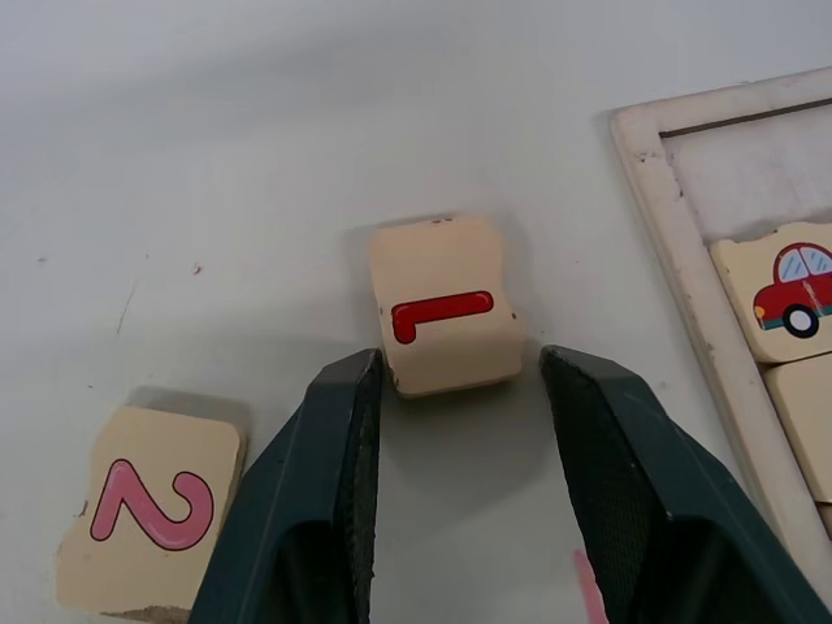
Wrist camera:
Across, is the loose number tiles bigger than 4 cm?
Answer:
no
distance camera the loose number tiles
Report lengths in centimetres. A rough figure will do.
Answer:
10 cm
